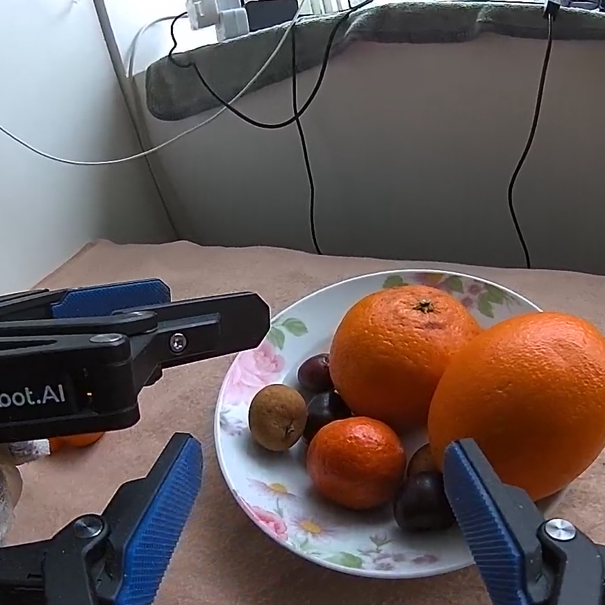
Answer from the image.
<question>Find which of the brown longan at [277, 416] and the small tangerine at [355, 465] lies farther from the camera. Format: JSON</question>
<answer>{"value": "brown longan"}</answer>
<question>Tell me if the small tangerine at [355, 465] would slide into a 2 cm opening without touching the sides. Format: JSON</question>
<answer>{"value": false}</answer>
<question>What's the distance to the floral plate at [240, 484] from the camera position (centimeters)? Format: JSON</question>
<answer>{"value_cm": 17.1}</answer>
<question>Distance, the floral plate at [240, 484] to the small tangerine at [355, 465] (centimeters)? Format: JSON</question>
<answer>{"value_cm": 5.0}</answer>
